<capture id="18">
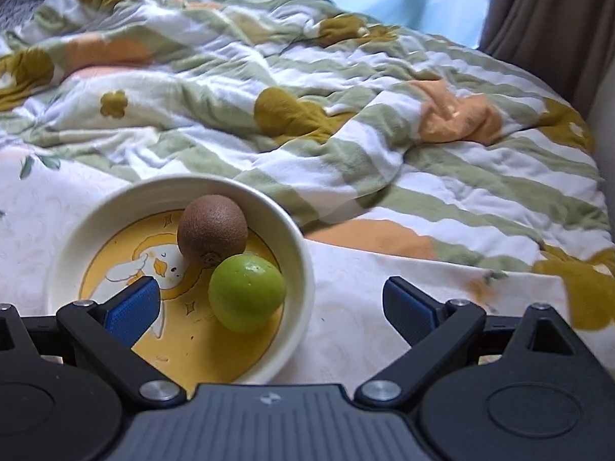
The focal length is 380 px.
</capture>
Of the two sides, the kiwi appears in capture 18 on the left.
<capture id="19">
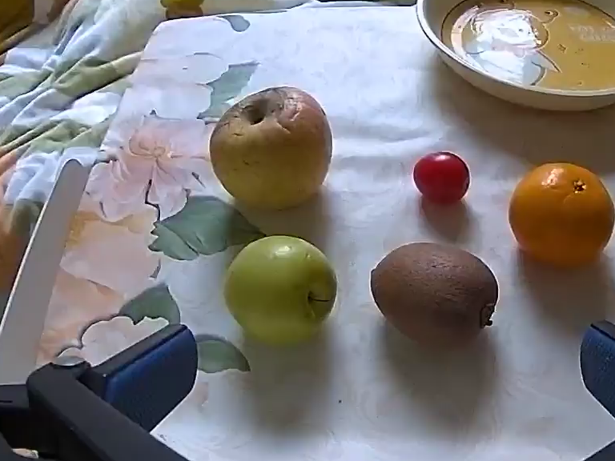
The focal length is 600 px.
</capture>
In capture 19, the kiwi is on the right.
